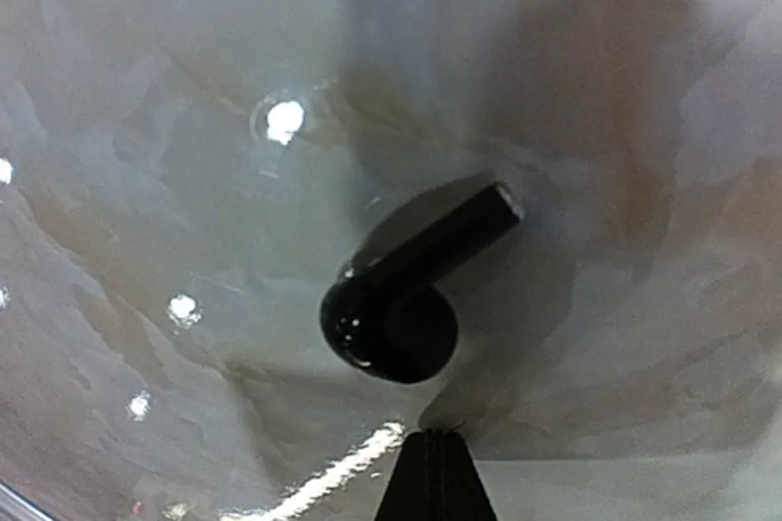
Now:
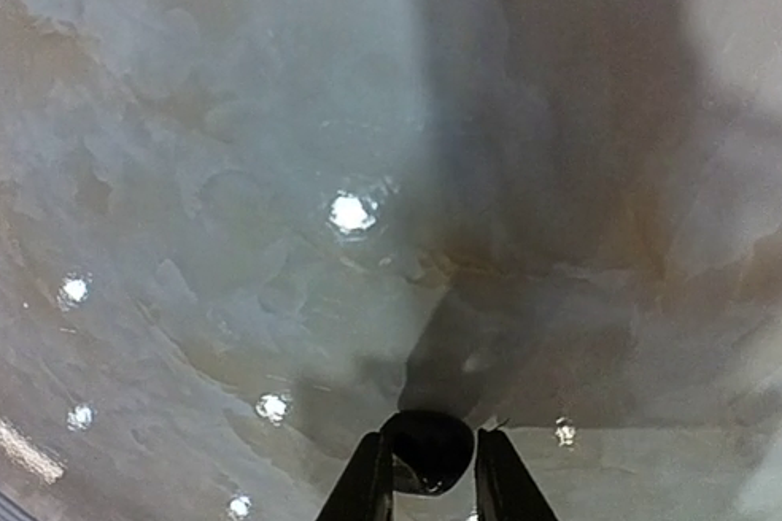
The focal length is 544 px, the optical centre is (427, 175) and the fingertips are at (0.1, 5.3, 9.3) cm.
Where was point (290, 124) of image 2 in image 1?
out of view
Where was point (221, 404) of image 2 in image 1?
[69, 278]
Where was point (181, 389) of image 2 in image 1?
[29, 256]
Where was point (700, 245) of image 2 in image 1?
[688, 149]
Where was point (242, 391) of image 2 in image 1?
[90, 263]
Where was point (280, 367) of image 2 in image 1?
[134, 236]
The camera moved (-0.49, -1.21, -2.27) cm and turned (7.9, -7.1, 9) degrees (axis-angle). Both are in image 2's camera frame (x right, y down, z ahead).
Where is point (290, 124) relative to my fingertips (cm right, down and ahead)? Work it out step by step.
Match in image 1: out of view, so can't triangulate
Depth ~ 8.5 cm
Right of the camera = (x - centre x) * depth / focal length = (290 - 427) * 8.5 / 544 = -2.1 cm
Down from the camera = (y - centre y) * depth / focal length = (124 - 175) * 8.5 / 544 = -0.8 cm
From the fingertips = (right, down, depth) - fingertips = (-2.1, -0.8, 8.5) - (0.1, 5.3, 9.3) = (-2.2, -6.1, -0.8) cm
Between the fingers? no
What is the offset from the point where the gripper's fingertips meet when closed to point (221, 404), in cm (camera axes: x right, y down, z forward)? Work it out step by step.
Match in image 1: (69, 278)
Lens distortion: too large to triangulate
Depth ~ 11.6 cm
Right of the camera ~ -4.9 cm
Down from the camera ~ 5.5 cm
From the fingertips = (right, down, depth) - fingertips = (-4.9, 5.5, 11.6) - (0.1, 5.3, 9.3) = (-5.0, 0.2, 2.3) cm
Between the fingers? no
